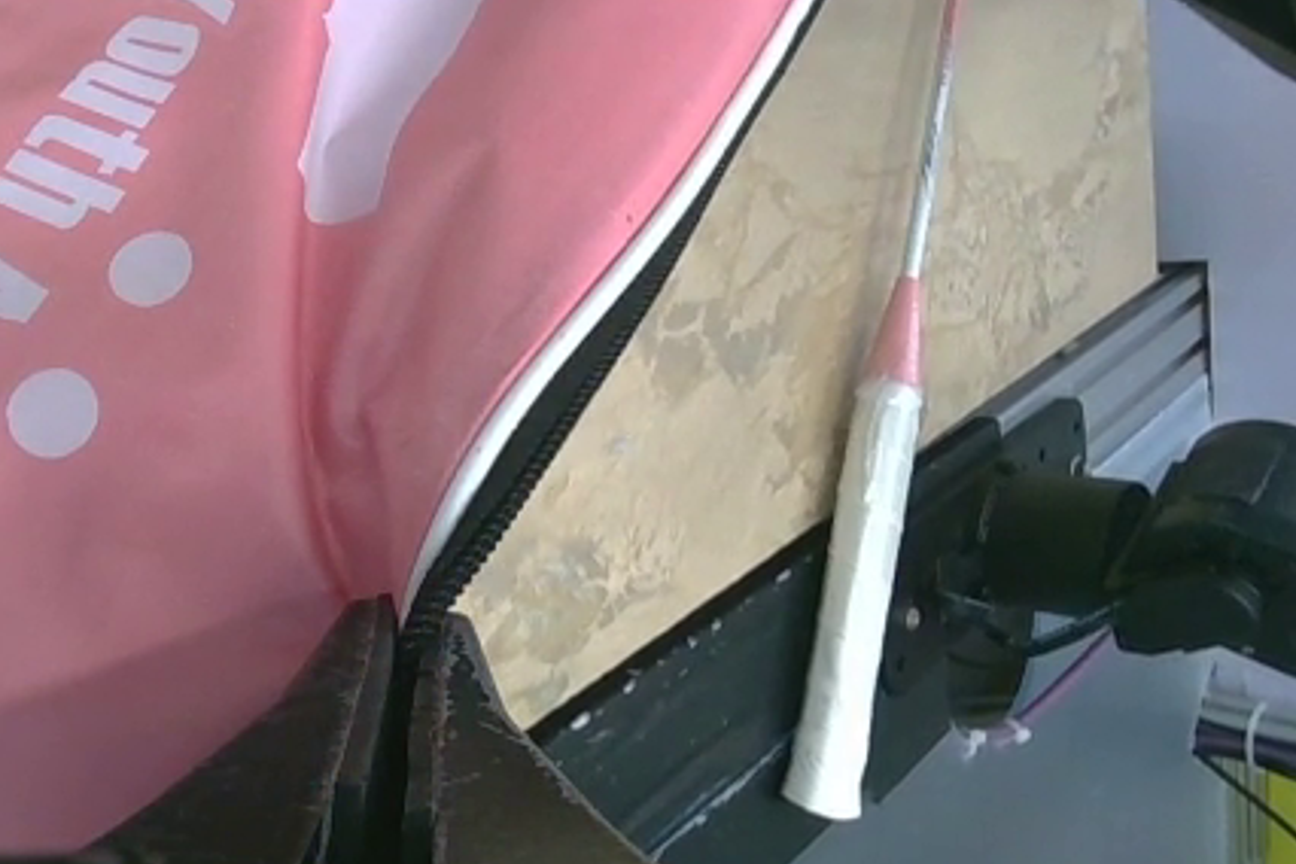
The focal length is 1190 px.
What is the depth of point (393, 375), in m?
0.141
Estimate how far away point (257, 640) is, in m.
0.140
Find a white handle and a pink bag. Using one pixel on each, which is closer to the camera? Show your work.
White handle: at (832, 737), depth ≈ 44.8 cm
Pink bag: at (317, 38), depth ≈ 16.9 cm
Comparison: 16.9 < 44.8
Answer: pink bag
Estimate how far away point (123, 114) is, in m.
0.170
